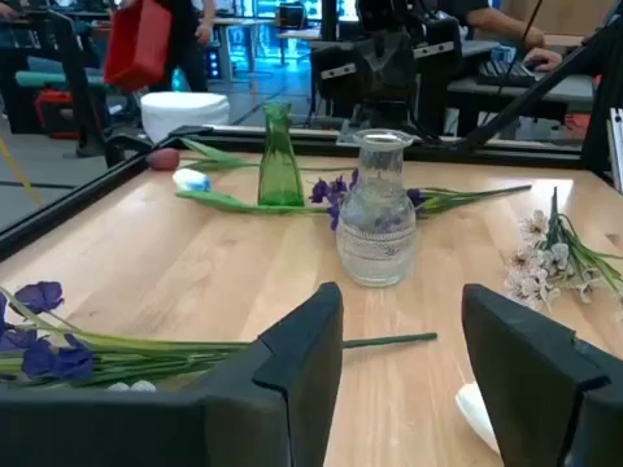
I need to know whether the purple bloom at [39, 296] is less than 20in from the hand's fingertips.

Yes.

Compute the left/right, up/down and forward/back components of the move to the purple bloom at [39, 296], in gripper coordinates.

8.5in to the left / 2.7in down / 5.4in forward.

